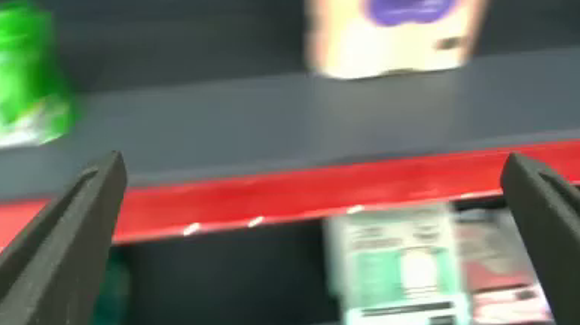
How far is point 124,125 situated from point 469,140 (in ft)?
1.000

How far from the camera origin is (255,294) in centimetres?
80.5

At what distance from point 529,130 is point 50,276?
1.396 ft

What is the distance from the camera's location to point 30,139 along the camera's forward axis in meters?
0.433

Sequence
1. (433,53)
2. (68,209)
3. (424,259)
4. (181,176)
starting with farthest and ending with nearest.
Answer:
(424,259) → (433,53) → (181,176) → (68,209)

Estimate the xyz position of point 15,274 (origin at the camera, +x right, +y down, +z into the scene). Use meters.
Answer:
(-0.049, 0.020, 0.087)

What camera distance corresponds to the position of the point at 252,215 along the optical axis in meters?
0.415

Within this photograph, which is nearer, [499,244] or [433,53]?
[433,53]

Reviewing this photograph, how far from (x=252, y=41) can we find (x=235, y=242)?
0.387 metres

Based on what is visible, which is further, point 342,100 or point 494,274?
point 494,274

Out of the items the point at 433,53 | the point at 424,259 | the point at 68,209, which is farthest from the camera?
the point at 424,259

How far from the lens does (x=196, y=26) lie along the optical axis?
621 mm

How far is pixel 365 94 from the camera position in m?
0.489

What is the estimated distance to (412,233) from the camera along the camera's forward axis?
738 millimetres

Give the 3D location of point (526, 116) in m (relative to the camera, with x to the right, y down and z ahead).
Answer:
(0.208, -0.040, 0.446)

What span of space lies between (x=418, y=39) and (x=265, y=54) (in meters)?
0.164

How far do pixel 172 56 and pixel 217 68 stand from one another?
0.063 m

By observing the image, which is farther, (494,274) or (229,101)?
(494,274)

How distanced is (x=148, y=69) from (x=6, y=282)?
0.485 meters

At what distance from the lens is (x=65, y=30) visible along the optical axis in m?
0.620

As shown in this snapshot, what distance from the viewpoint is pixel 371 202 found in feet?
1.381

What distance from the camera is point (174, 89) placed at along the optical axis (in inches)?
19.95

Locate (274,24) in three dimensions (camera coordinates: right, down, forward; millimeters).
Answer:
(-18, -165, 609)
